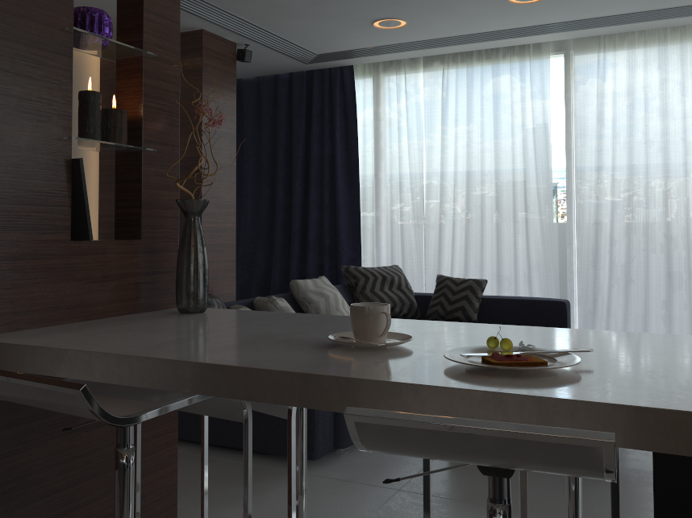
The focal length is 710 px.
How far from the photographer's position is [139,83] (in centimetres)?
211

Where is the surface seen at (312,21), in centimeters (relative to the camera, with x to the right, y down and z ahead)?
(-24, -174, 511)

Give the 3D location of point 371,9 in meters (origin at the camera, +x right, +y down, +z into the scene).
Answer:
(0.18, -1.74, 4.84)

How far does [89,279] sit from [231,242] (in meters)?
3.76

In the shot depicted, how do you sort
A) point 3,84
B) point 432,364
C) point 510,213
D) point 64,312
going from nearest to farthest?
point 432,364 → point 3,84 → point 64,312 → point 510,213

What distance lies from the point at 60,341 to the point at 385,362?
0.75 metres

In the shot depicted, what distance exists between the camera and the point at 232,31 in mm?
5310

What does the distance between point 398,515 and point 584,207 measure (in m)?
3.82

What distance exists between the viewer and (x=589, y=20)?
203 inches

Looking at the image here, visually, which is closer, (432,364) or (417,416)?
(417,416)

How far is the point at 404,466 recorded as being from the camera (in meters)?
3.13

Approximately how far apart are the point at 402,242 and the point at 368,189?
1.98 ft

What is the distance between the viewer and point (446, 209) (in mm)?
6263

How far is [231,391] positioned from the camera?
130 cm

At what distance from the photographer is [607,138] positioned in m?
5.67

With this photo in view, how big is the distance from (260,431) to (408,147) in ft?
12.3

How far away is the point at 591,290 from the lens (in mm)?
5723

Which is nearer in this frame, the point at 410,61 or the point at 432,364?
the point at 432,364

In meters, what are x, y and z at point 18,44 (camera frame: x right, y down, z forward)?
(-0.81, -0.53, 1.70)

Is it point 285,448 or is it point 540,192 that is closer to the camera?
point 285,448

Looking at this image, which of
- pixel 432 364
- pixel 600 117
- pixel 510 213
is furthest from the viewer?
pixel 510 213

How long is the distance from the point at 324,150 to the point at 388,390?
5637mm

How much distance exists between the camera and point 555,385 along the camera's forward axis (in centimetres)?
114
